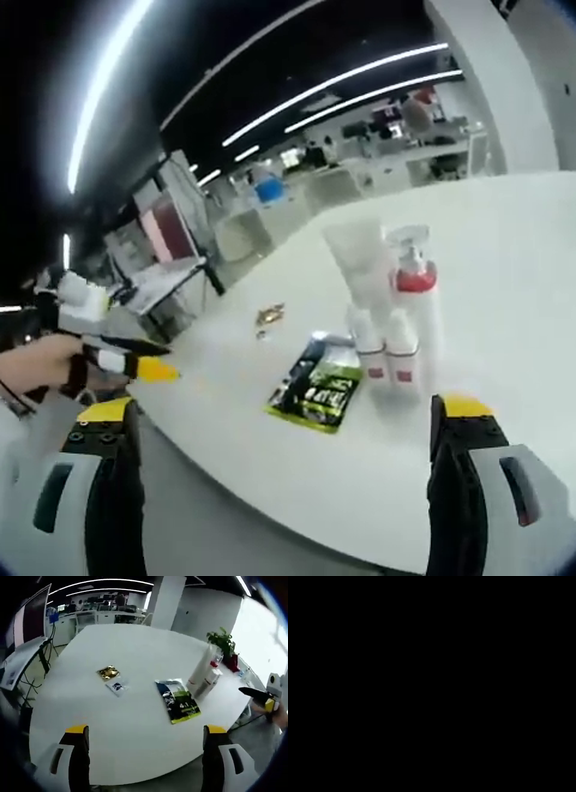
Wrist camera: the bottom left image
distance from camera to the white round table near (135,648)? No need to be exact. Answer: about 47 cm
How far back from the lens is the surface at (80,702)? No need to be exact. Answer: about 21 cm
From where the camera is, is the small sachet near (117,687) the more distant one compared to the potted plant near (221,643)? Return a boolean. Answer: false
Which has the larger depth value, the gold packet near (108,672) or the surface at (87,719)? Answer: the gold packet near (108,672)
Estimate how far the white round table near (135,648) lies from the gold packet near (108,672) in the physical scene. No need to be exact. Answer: about 23 cm
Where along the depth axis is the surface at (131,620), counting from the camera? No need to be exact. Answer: about 269 cm
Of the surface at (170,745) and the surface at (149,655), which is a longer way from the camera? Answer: the surface at (149,655)
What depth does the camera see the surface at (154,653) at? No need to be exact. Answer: about 47 cm
